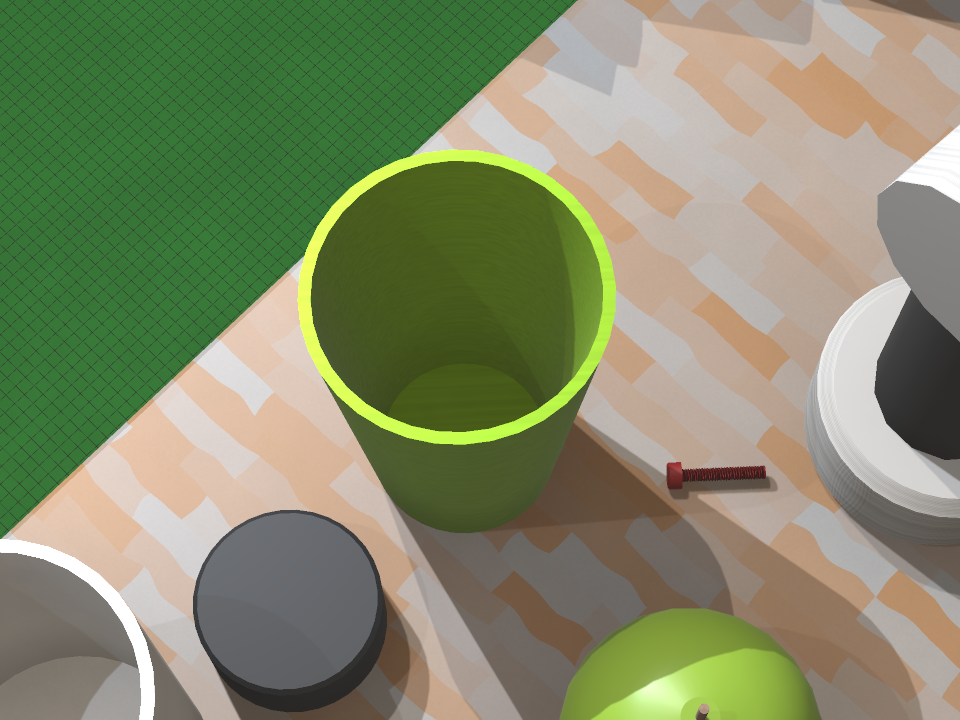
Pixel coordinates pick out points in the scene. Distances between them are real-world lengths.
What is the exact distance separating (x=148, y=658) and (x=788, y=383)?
0.222 m

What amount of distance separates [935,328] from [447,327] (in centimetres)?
14.4

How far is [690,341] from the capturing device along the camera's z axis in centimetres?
61.8

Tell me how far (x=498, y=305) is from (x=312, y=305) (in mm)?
85

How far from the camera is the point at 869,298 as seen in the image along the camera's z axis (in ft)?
1.923

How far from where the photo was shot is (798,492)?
0.602 metres

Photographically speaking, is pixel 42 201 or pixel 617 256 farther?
pixel 42 201

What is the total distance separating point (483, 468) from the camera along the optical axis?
51.6cm

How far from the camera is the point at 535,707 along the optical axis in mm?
581

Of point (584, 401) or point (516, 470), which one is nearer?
point (516, 470)

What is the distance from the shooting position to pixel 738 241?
0.628 meters

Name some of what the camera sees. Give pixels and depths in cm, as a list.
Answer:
- bolt (709, 474): 59.8 cm

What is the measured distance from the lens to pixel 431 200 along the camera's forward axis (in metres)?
0.528

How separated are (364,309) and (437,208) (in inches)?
1.46

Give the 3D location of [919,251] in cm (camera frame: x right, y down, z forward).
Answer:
(9.5, -2.4, 46.4)

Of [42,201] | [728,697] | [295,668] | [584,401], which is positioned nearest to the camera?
[728,697]

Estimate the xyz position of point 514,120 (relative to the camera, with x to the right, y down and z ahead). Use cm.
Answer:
(1.0, -7.2, 64.3)

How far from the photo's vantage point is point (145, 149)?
1501mm
